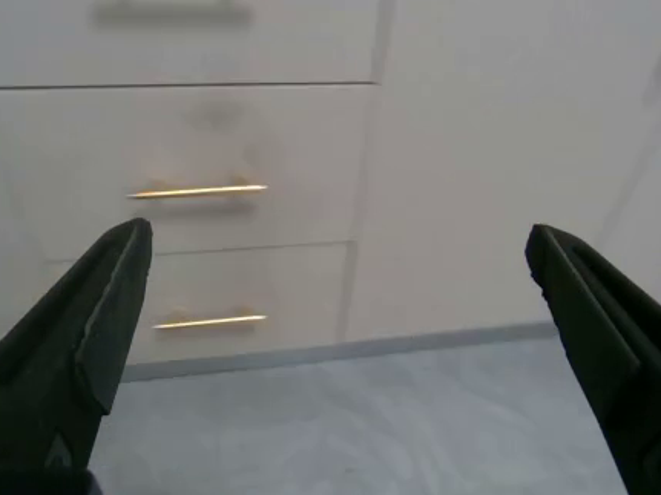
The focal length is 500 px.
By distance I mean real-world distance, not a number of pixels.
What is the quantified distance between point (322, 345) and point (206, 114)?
462mm

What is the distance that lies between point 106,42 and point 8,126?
0.449 feet

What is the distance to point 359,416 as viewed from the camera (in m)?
0.82

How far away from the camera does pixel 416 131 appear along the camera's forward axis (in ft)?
1.97

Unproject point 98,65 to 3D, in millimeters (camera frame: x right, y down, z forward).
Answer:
(-223, -176, 469)

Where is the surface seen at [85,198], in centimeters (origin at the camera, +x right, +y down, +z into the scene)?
(-27.9, -5.6, 55.5)

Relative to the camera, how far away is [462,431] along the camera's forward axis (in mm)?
819

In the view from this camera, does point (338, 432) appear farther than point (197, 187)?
Yes

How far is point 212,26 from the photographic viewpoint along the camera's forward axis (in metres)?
0.47

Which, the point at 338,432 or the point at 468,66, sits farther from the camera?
the point at 338,432

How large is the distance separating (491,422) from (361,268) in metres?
0.35

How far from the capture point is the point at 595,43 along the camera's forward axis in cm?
57.7

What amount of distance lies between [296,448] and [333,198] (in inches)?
15.90

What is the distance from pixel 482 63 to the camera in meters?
0.56

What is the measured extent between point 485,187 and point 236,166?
1.102 ft

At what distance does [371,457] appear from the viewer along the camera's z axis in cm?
77.6

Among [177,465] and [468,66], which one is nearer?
[468,66]

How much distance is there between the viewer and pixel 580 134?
66.0cm

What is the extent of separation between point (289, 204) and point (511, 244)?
0.36 meters

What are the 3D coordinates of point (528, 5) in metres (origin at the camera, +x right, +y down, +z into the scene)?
(0.206, -0.253, 0.529)

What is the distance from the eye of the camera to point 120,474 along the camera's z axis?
2.378 feet
